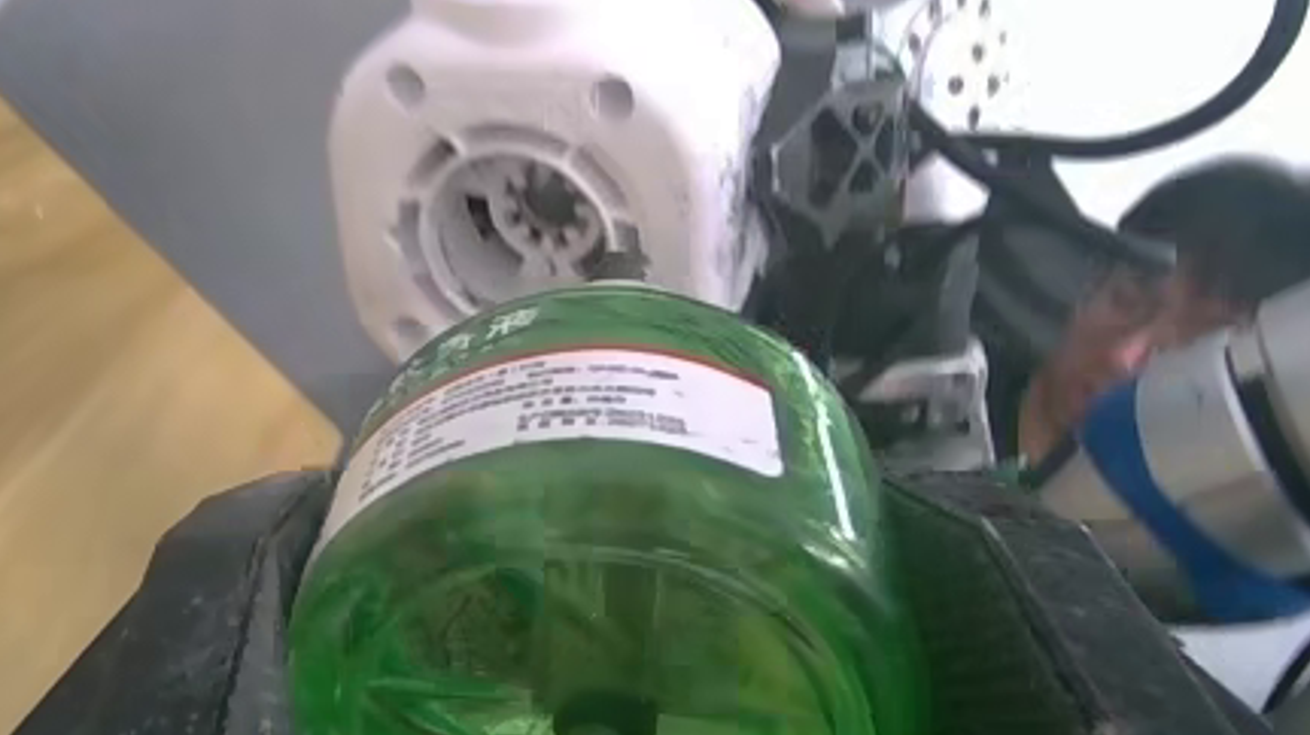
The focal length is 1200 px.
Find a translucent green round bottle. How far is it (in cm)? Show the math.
Position in the image: (606, 672)
Opposite edges: (293, 673), (885, 565)
Size in the image = √((885 − 293)² + (673 − 565)²) = 602 px
True size ≈ 4.0 cm
Distance = focal length × true size ÷ size in the image = 1200 × 4.0 ÷ 602 = 8.0 cm
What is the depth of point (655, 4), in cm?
13.7
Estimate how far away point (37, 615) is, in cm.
36.7
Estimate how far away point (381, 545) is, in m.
0.078
